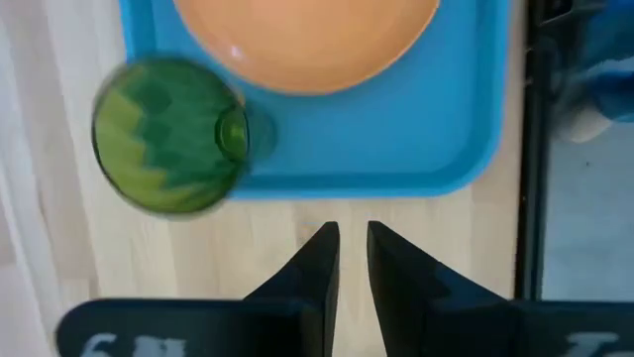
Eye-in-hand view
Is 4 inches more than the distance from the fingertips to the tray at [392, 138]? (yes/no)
No
